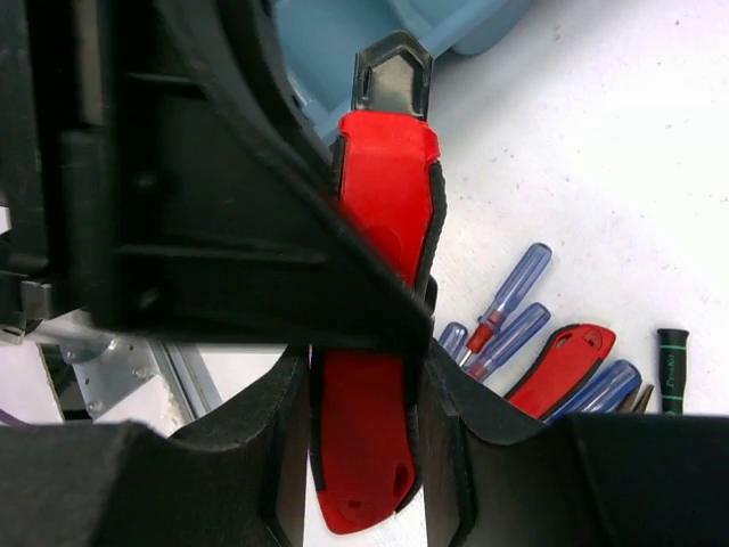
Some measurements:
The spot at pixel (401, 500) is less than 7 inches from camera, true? Yes.
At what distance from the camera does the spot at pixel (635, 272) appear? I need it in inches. 13.5 inches.
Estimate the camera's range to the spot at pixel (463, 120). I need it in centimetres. 41.8 centimetres.
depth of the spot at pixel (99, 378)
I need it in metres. 0.445 metres.
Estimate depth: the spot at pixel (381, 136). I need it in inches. 4.4 inches.
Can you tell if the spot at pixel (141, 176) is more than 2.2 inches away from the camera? Yes.
